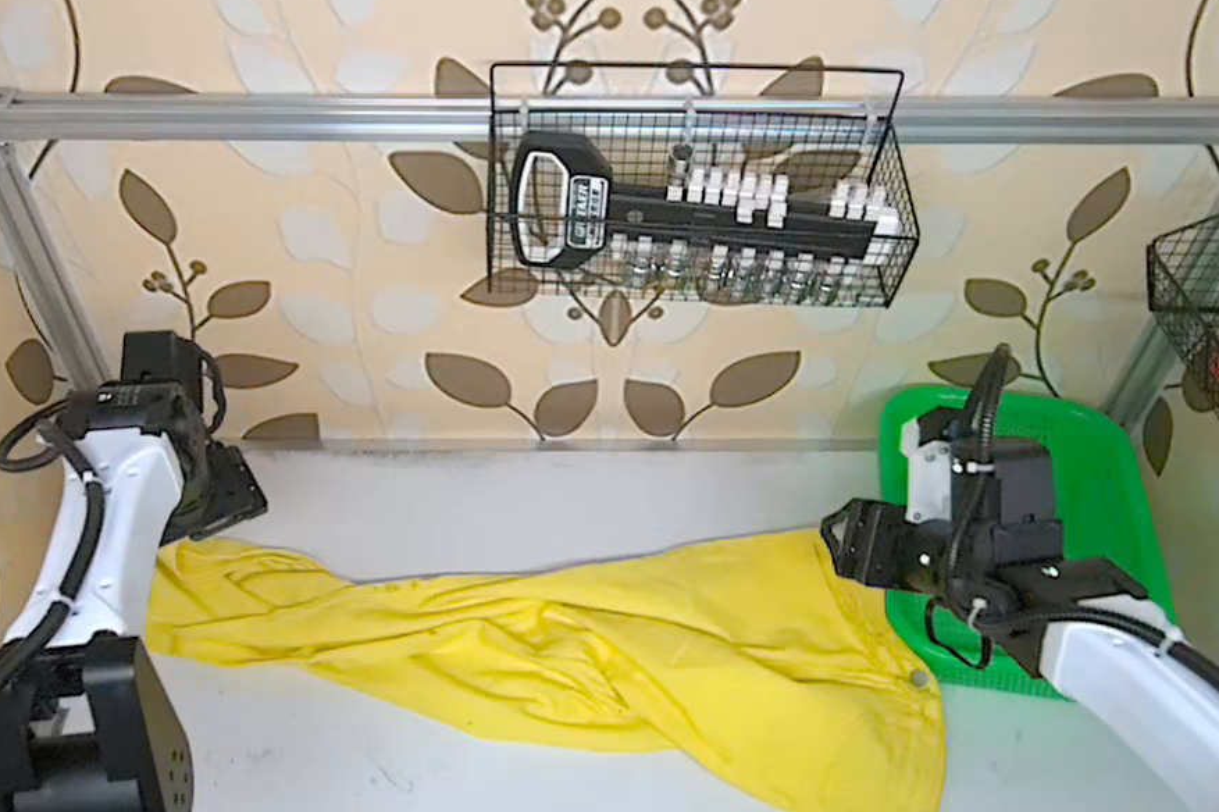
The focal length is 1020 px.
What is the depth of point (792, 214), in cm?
83.2
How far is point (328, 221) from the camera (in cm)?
103.0
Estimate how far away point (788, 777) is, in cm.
93.7
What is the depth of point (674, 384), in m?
1.208
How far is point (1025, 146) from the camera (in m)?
0.983
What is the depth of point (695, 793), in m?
0.959
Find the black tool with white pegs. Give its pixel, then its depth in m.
(569, 206), 0.858 m
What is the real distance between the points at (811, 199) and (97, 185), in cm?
68.4
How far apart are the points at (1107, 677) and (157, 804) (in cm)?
53.1
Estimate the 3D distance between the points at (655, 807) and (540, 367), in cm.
51.5
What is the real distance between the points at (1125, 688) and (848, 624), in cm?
46.5
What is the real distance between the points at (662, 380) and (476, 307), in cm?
24.0
